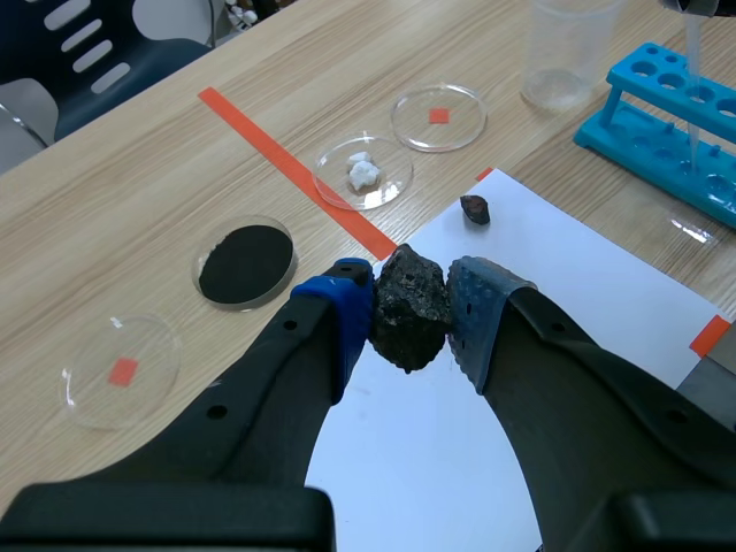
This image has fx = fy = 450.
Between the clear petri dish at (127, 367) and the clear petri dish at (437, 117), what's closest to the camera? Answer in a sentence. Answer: I'd say the clear petri dish at (127, 367).
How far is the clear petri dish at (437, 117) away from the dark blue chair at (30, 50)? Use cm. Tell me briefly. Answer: roughly 96.8 centimetres
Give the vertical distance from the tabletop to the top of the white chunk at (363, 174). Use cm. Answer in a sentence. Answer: Its top is 1.6 centimetres up.
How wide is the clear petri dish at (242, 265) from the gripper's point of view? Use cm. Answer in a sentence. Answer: I'd estimate 8.9 centimetres.
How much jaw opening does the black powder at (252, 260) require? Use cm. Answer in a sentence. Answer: My estimate is 8.0 centimetres.
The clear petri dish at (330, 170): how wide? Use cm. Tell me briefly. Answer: Best guess: 8.9 centimetres.
